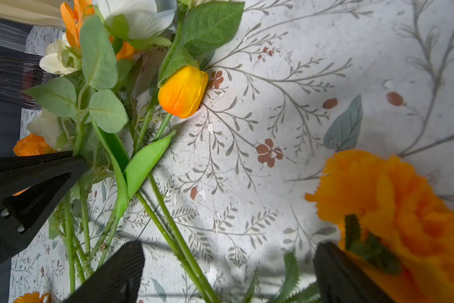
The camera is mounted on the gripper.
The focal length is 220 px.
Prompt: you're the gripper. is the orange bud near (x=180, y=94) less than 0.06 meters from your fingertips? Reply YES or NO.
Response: NO

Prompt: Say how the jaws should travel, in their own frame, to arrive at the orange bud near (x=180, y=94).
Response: 0.042 meters to the left, then 0.032 meters up, then 0.106 meters forward

